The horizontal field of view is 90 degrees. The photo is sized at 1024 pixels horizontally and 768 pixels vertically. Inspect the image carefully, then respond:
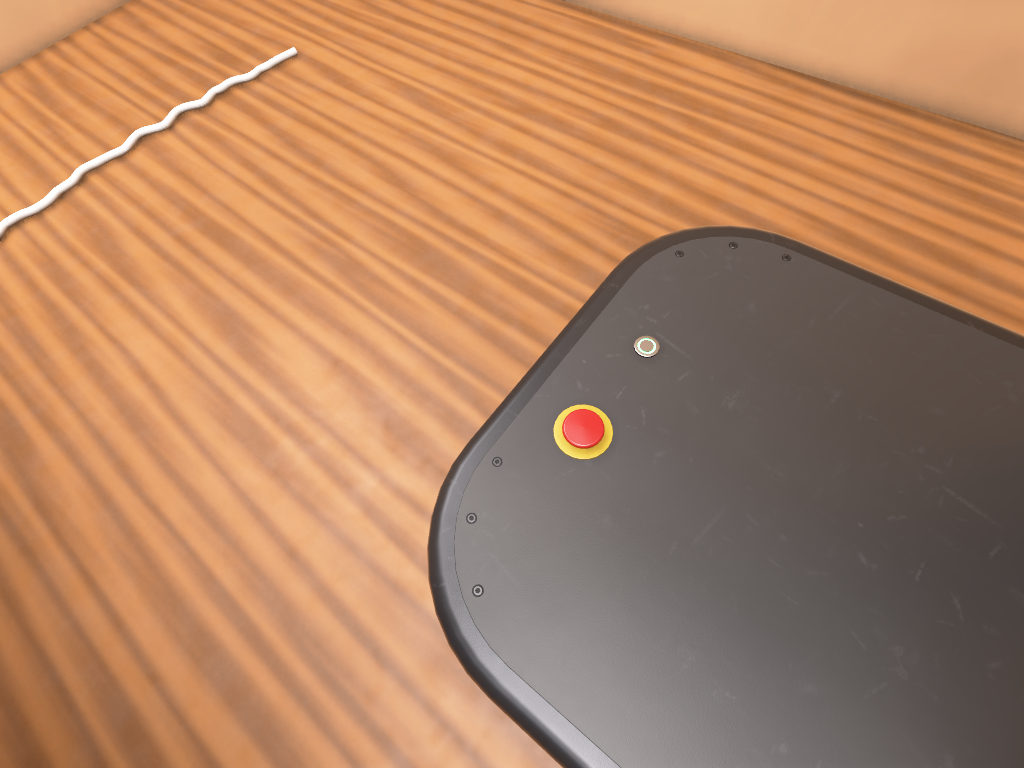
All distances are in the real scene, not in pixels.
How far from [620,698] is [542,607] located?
0.238ft

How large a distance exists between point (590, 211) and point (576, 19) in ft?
2.000

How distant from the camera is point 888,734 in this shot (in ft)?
1.000

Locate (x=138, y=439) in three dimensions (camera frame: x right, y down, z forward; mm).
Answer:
(-558, 83, 758)

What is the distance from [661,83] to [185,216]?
0.981 m

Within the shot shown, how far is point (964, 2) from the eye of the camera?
2.626ft

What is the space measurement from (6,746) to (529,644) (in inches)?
26.95

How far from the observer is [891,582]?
1.123ft

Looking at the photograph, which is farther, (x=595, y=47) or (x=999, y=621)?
(x=595, y=47)

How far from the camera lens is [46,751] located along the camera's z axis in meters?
0.578

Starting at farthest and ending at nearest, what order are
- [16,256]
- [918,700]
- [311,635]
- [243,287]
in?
[16,256], [243,287], [311,635], [918,700]

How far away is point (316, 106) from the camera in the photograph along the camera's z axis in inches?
43.54

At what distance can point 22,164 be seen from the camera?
3.619 feet

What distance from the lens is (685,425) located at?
407mm

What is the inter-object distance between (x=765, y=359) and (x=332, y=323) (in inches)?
25.55

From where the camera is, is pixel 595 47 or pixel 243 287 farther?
pixel 595 47

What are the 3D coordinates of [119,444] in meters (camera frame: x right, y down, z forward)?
(-0.585, 0.090, 0.757)

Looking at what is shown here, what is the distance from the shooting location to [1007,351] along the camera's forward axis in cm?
41.2

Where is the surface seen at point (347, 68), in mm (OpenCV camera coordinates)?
(-377, -723, 1163)

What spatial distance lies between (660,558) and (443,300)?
0.577m

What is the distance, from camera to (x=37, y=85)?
4.097 feet

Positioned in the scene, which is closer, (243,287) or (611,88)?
(243,287)

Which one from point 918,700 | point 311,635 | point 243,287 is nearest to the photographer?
point 918,700
